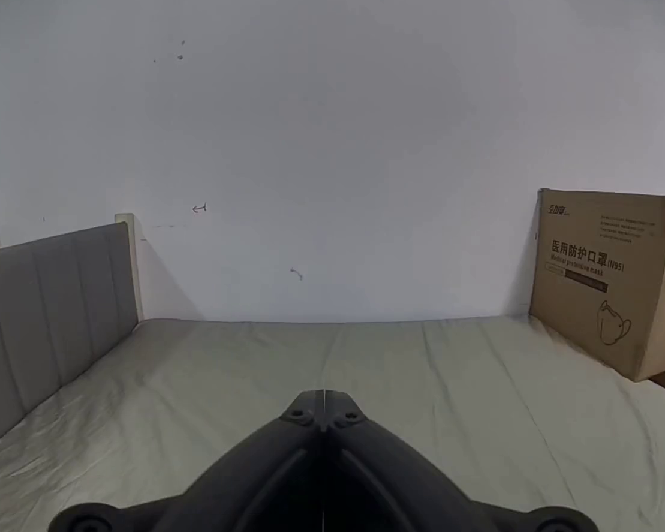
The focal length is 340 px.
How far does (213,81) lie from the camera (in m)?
1.006

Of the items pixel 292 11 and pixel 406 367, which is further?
pixel 292 11

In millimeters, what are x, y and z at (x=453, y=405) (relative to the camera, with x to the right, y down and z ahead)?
(262, 305, 679)

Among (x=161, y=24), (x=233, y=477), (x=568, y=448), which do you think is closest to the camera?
(x=233, y=477)

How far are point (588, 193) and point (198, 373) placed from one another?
1.267 m

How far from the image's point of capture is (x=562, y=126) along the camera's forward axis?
1.082m

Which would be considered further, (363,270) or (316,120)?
(363,270)

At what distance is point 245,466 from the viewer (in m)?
0.070

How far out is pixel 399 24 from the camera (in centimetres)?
98.8

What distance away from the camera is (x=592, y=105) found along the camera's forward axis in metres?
1.060

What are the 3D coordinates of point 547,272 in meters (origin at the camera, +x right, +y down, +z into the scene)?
(0.813, 0.034, 1.129)

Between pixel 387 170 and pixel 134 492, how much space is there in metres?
1.094

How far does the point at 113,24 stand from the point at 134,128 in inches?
18.73

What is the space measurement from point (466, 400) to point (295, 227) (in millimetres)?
748

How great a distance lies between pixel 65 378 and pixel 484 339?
1.199 meters

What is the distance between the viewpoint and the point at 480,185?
3.702 ft

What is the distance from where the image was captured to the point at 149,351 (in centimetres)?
89.1

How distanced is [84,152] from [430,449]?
142.9 centimetres

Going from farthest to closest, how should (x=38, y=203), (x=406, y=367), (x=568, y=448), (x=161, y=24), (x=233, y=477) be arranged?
(x=38, y=203) > (x=161, y=24) > (x=406, y=367) > (x=568, y=448) > (x=233, y=477)

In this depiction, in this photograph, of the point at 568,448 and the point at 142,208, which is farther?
the point at 142,208

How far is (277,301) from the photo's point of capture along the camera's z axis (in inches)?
46.48

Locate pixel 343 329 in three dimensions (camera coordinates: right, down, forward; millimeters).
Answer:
(38, 209, 1107)

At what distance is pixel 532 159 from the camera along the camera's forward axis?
3.652 ft
